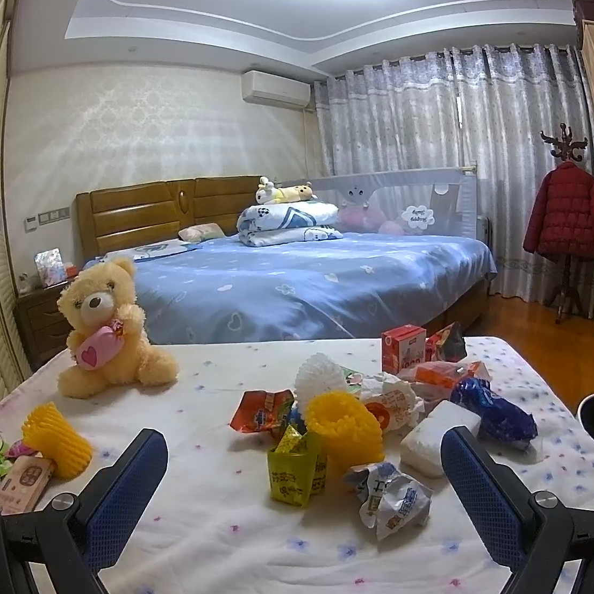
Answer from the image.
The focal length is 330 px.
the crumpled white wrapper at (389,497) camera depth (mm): 221
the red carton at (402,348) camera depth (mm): 367
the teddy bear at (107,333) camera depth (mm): 408
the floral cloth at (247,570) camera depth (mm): 195
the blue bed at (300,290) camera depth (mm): 744
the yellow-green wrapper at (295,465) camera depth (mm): 253
